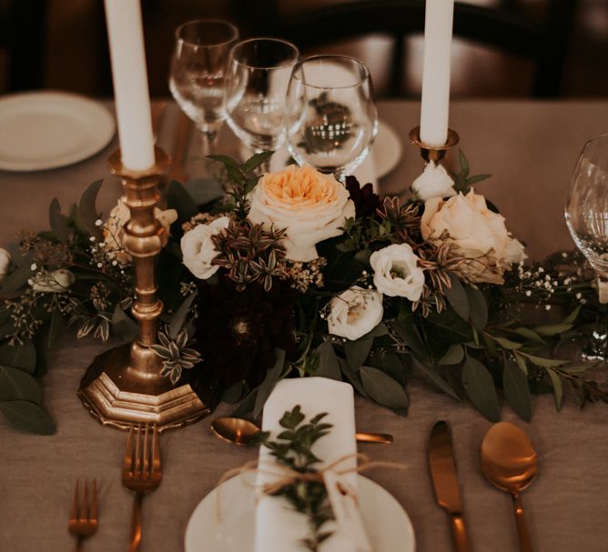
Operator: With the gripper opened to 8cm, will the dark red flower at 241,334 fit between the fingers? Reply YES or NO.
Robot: NO
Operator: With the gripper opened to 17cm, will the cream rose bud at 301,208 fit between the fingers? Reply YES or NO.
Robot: YES
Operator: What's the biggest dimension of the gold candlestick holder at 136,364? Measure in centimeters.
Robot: 23.1cm
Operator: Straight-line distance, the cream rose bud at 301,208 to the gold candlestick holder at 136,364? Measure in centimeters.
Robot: 19.5cm
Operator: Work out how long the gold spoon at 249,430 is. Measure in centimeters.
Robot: 15.0cm
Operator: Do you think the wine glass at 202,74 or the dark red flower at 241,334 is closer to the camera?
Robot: the dark red flower
